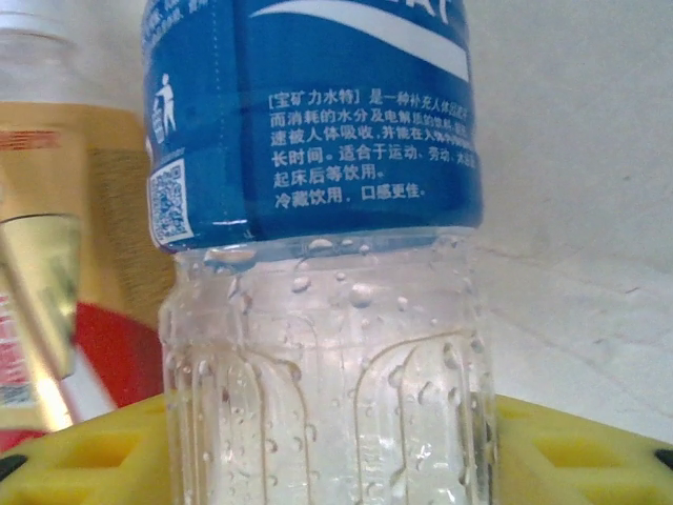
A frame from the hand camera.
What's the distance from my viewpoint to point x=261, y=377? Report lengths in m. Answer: approximately 0.060 metres
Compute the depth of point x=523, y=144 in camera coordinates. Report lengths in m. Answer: approximately 0.133 metres
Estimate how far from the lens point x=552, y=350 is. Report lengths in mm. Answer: approximately 143 millimetres
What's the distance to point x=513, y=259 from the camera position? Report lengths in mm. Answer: approximately 141 millimetres
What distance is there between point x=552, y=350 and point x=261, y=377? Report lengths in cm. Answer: approximately 12.1 centimetres
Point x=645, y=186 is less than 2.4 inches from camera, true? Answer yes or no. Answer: no
